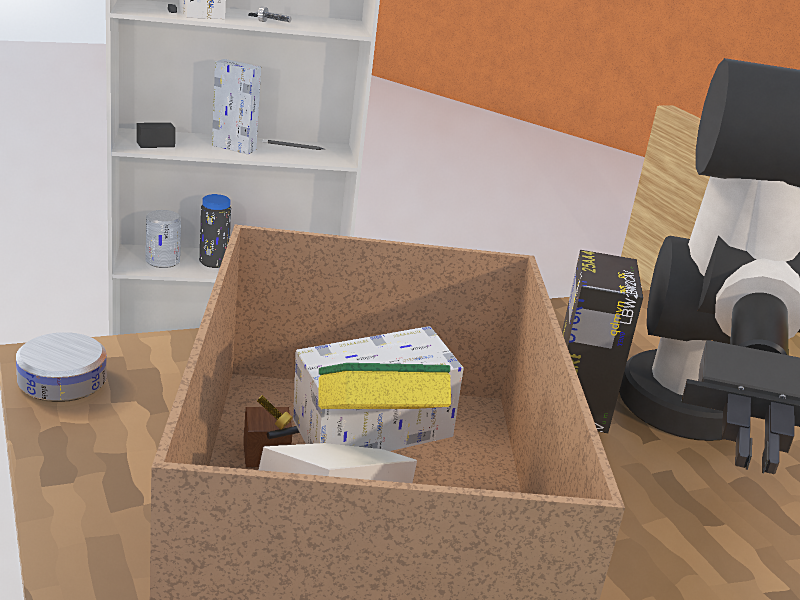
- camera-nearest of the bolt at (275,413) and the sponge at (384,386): the sponge
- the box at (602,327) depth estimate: 970 millimeters
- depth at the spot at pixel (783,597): 825 millimeters
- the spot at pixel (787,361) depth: 857 millimeters
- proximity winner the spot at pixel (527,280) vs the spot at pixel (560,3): the spot at pixel (527,280)
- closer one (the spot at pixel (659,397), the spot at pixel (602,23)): the spot at pixel (659,397)
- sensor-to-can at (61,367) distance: 942 millimeters
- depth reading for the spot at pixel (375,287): 989 millimeters
